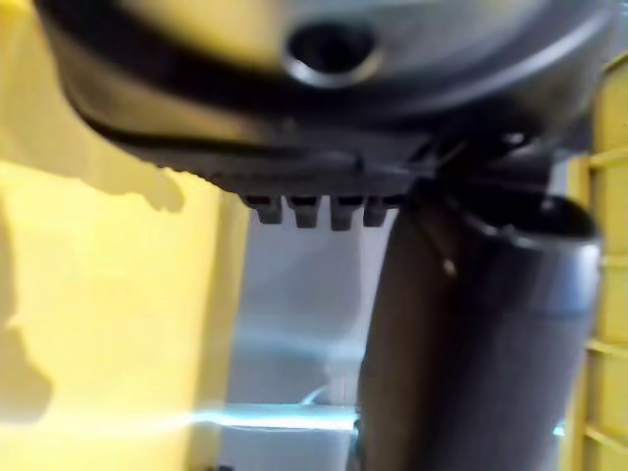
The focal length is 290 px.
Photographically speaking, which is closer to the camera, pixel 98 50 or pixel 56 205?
pixel 98 50

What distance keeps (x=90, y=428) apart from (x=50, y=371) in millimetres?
52

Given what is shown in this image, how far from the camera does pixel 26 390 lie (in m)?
0.104

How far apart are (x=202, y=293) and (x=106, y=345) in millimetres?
159

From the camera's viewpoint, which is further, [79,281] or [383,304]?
[79,281]

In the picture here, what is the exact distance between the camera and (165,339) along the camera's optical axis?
22.5cm

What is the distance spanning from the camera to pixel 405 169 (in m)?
0.055

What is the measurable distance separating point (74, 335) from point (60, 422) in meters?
0.037

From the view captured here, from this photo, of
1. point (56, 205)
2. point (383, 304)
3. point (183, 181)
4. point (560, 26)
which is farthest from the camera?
point (183, 181)

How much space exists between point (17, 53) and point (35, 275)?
0.243ft

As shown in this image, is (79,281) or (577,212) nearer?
(577,212)

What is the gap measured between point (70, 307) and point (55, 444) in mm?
58

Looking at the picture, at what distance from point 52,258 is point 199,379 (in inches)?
10.20

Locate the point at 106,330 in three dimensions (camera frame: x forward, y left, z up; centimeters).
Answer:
(15.2, 11.5, -4.1)

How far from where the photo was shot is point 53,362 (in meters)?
0.116

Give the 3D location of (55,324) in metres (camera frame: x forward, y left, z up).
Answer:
(0.116, 0.110, -0.029)

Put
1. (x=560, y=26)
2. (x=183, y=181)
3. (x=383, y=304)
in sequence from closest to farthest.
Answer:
(x=560, y=26) → (x=383, y=304) → (x=183, y=181)

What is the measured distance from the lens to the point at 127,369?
0.574 ft

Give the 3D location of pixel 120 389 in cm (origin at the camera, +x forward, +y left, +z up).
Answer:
(17.0, 12.1, -8.0)

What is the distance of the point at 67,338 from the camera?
123 mm

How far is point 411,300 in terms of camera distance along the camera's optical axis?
53mm

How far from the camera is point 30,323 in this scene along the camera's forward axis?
0.341 ft

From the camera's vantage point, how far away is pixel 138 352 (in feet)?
0.614
